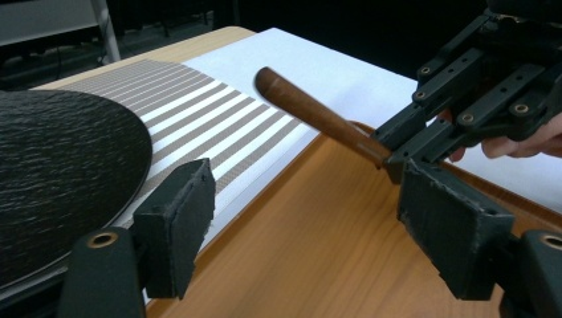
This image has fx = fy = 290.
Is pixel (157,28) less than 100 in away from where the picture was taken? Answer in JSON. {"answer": true}
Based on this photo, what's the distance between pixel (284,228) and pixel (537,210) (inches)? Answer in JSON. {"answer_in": 9.5}
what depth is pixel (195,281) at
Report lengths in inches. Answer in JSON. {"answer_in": 7.4}
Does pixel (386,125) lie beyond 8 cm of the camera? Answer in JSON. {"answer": true}
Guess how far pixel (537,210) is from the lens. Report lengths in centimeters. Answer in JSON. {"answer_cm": 26.9}
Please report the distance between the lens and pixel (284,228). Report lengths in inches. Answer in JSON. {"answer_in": 9.0}
